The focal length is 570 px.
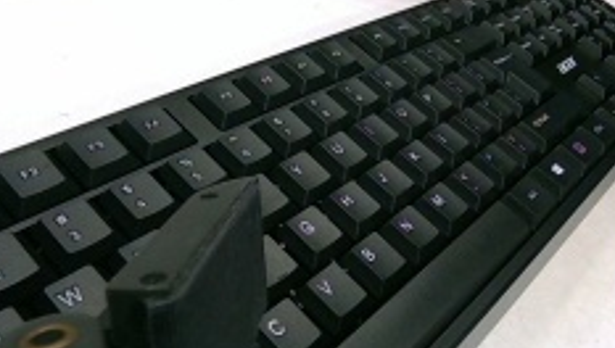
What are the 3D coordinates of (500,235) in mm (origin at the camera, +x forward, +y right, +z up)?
(195, 68, -22)

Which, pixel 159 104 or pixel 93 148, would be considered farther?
pixel 159 104

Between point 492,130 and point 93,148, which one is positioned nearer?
point 93,148

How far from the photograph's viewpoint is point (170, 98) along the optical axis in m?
0.206

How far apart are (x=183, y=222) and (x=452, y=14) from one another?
242 millimetres

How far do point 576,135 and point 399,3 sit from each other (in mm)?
138

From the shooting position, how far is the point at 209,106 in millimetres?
206

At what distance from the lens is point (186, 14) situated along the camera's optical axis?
0.914 ft

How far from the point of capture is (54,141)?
18.2cm

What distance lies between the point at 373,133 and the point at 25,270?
0.388 feet

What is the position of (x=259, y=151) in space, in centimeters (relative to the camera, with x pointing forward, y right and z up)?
(19.3, -1.5, 0.7)

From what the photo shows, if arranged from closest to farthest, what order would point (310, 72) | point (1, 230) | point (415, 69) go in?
point (1, 230) → point (310, 72) → point (415, 69)

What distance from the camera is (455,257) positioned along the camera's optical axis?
184mm

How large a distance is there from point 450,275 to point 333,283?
0.131 ft

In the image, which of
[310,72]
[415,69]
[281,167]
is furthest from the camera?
[415,69]

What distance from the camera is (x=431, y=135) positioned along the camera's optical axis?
0.221 m

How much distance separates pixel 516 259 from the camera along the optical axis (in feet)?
0.633

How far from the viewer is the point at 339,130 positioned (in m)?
0.217

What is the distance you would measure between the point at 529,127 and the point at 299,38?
11.9cm

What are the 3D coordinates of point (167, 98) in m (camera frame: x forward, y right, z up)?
(0.206, -0.047, 0.026)

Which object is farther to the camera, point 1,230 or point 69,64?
point 69,64

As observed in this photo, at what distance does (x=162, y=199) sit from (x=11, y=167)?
0.130 feet

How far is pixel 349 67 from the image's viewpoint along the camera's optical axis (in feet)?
0.788
